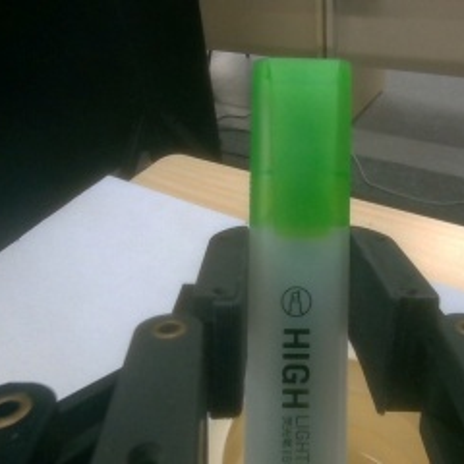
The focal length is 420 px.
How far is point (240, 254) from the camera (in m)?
0.083
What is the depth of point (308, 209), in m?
0.081
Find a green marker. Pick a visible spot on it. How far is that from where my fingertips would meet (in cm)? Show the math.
Where the fingertips would meet: pixel (293, 256), depth ≈ 11.2 cm
Green marker: pixel (302, 115), depth ≈ 8.3 cm
Forward = object depth − fingertip depth = 8.3 − 11.2 = -2.9 cm
Right of the fingertips ≈ -0.1 cm
Down from the fingertips ≈ -2.9 cm
Distance = √(forward² + right² + down²) = √((-2.9)² + (-0.1)² + (-2.9)²) = 4.1 cm
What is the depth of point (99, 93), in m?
1.058
